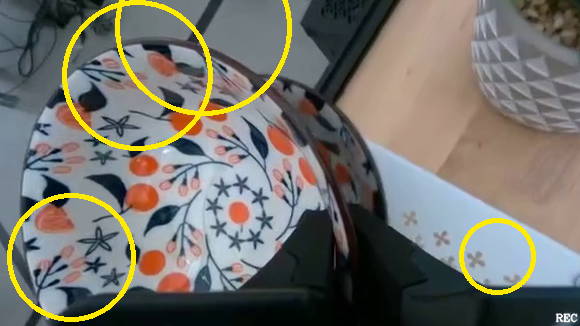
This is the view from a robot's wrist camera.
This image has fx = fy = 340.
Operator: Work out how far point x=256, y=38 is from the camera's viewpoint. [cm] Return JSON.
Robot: {"estimate_cm": 140.4}
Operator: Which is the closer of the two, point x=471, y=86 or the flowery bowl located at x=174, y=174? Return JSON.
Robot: {"estimate": "flowery bowl located at x=174, y=174"}
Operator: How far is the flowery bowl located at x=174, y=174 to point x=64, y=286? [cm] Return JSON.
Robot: {"estimate_cm": 6.1}
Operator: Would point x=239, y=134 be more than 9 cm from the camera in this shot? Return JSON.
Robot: {"estimate": true}
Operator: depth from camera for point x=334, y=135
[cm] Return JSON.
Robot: {"estimate_cm": 10.8}
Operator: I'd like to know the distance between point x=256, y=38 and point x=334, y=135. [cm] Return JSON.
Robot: {"estimate_cm": 140.1}
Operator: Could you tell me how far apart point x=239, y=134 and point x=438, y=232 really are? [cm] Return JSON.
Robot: {"estimate_cm": 9.7}
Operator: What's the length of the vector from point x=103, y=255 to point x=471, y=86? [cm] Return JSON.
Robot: {"estimate_cm": 28.4}
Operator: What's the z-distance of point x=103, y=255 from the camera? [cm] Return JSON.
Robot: {"estimate_cm": 15.0}
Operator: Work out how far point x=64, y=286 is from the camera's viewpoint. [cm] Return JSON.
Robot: {"estimate_cm": 14.0}
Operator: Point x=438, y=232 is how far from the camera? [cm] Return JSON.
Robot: {"estimate_cm": 14.8}
